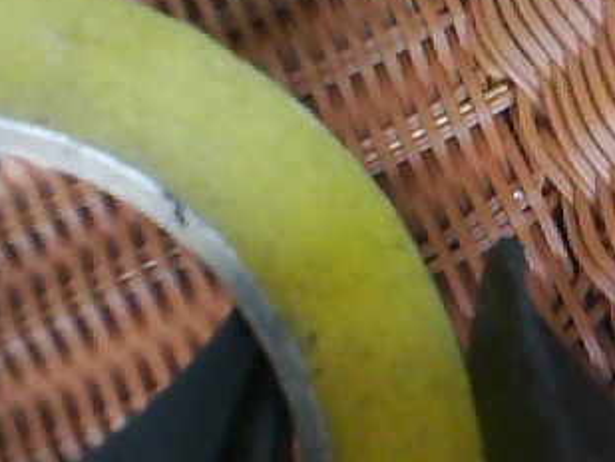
Tell me how far into the scene point (4, 106) sits, measured from the camera. In inches, please. Tell me briefly.
Answer: Depth: 3.6 in.
Could you tell me how far apart point (357, 124) and point (4, 106) really are? In inches, please. Answer in a sentence.
Answer: I get 4.2 in.
Give the depth of point (245, 0) relative to the camera. In inches, please. Tell me briefly.
Answer: 7.7 in.
How long would a straight line from point (412, 425) to point (245, 0) be? In inches, please. Tell me briefly.
Answer: roughly 4.6 in
How much farther from the camera is point (357, 124) than point (546, 325)? In inches, please. Tell me briefly.
Answer: By about 3.3 in.
how far away is point (598, 212) from point (546, 325)
In inches, please. Tell me briefly.
Answer: Roughly 2.9 in in a straight line.
From where the camera sits, does point (598, 212) lie nearer than point (530, 353)?
Answer: No
Given 3 in, is point (412, 425) nearer the camera than that?
Answer: No
